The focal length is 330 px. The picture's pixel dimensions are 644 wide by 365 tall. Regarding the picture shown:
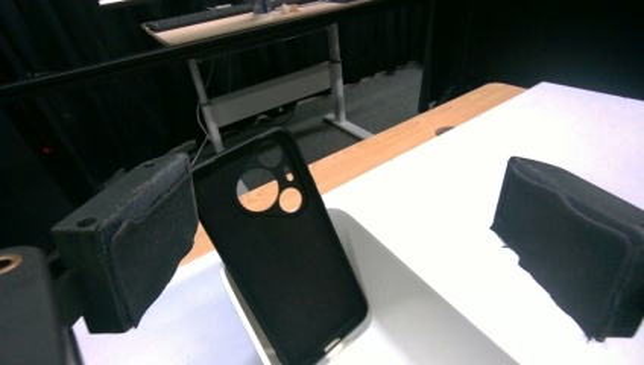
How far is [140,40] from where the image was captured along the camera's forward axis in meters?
1.64

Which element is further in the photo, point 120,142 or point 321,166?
point 120,142

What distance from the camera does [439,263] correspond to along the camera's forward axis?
313mm

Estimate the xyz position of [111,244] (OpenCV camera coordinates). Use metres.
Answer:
(-0.039, 0.011, 0.061)

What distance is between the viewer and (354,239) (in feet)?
0.80

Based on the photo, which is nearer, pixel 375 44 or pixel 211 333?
pixel 211 333

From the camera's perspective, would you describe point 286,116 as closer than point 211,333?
No

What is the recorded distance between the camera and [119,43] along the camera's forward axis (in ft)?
5.25

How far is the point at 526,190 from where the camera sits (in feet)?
0.27

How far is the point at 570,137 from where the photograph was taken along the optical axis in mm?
460

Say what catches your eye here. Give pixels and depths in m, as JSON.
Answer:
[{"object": "height-adjustable desk", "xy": [269, 96], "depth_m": 1.760}]

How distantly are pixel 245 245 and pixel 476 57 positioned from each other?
1.61 m

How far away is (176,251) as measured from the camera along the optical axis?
0.280 ft

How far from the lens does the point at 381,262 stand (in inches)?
8.63

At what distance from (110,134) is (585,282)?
6.845 ft

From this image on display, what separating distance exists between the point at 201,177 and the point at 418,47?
2.82 meters

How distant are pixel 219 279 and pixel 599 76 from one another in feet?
4.69

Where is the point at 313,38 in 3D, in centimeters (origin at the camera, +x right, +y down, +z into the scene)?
(-5.2, -92.8, 211.9)
